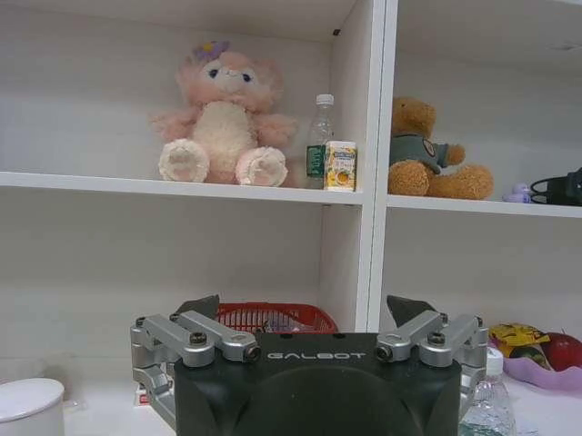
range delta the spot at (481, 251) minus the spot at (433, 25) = 6.5 in.
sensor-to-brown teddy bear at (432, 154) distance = 26.4 in.
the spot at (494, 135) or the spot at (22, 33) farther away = The spot at (494, 135).
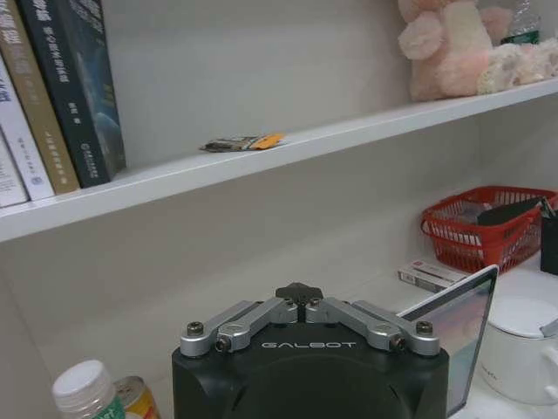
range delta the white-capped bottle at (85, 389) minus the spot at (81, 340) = -8.9 in.
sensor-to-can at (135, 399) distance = 16.0 in.
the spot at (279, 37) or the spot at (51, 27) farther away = The spot at (279, 37).
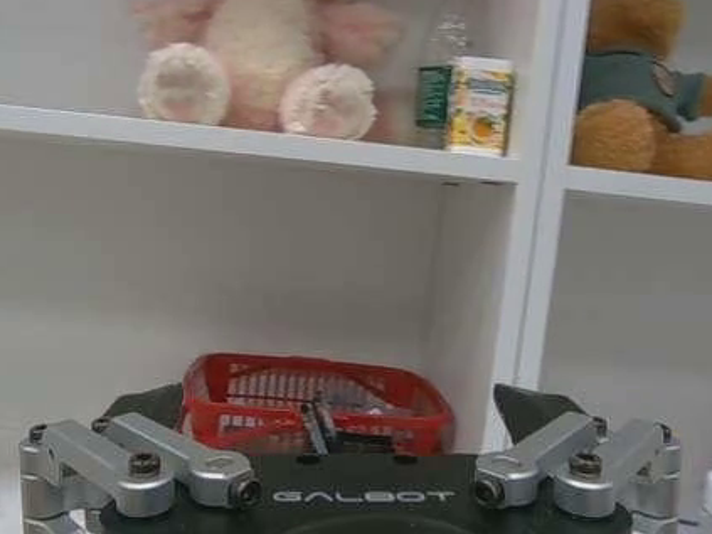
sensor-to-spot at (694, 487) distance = 32.1 in.
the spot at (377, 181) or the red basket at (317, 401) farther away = The spot at (377, 181).
